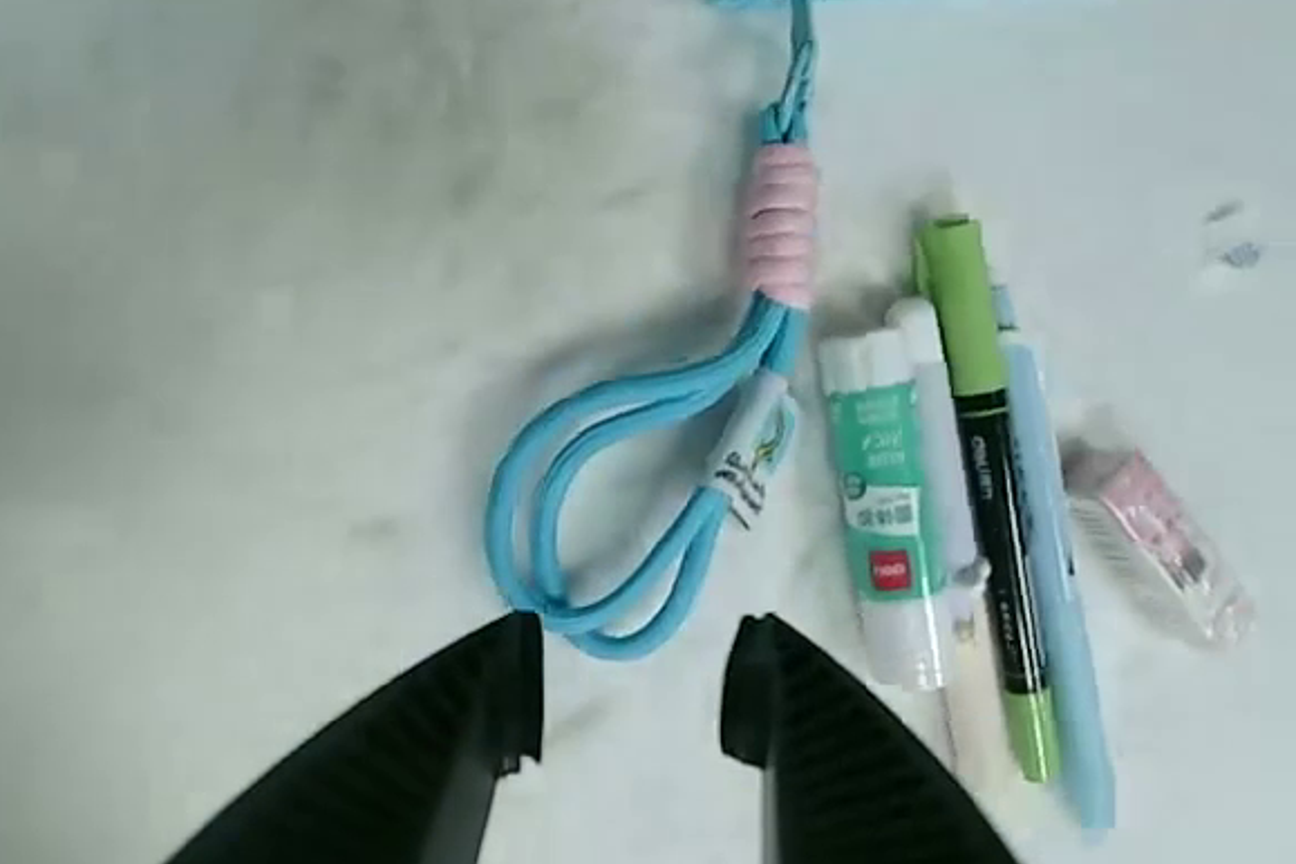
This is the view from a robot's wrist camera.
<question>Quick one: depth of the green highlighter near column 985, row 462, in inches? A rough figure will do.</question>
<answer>9</answer>
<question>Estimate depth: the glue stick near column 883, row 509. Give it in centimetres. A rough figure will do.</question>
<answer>23</answer>
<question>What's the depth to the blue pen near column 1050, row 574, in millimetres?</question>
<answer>247</answer>
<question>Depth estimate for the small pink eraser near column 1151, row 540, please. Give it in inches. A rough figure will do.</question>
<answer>10</answer>
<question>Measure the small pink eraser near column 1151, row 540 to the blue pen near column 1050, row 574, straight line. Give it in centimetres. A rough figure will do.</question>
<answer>3</answer>
